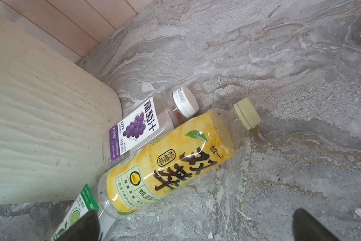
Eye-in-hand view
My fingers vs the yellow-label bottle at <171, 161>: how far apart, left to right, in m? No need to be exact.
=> Left: 0.02 m.
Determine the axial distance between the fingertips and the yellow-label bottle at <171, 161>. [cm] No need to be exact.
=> 10 cm.
